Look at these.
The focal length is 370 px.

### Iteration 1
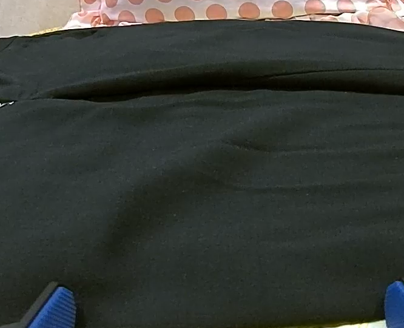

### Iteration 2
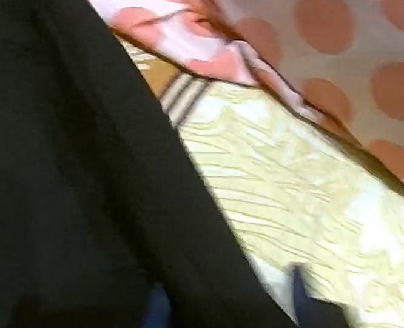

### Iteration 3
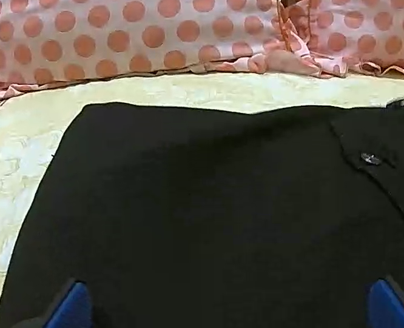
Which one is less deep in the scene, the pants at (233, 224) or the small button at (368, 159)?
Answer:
pants
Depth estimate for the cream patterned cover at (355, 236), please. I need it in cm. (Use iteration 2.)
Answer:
16.0
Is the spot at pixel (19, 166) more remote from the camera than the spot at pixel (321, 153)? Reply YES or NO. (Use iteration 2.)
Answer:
NO
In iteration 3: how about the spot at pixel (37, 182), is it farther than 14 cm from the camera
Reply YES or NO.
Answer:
YES
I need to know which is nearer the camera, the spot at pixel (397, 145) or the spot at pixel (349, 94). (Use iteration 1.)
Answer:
spot at pixel (397, 145)
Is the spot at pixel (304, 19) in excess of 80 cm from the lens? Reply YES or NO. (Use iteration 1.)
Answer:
NO
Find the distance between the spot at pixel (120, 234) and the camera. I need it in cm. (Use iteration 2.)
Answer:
11.7
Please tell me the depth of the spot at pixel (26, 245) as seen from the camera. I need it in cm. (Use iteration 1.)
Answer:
12.6
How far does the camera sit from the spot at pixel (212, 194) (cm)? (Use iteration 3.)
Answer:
19.2
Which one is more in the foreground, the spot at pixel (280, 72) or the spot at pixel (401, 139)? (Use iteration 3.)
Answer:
spot at pixel (401, 139)
